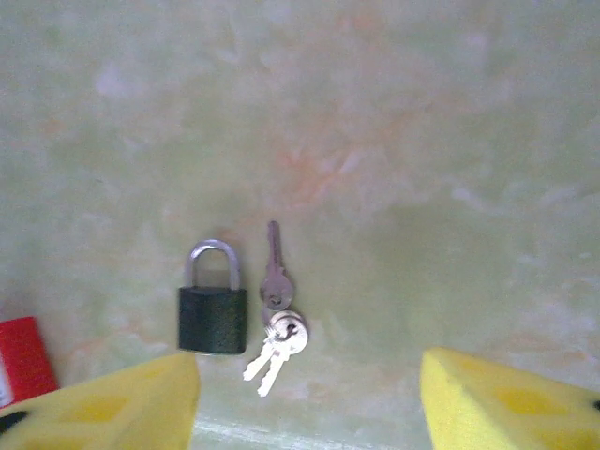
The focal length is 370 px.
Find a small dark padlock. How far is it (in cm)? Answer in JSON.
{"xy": [213, 313], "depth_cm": 16.1}
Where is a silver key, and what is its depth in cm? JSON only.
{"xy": [276, 288], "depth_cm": 16.6}
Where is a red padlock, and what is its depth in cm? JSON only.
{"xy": [25, 369], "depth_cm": 18.1}
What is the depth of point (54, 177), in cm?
19.7
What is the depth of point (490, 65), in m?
0.148
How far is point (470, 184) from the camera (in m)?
0.149
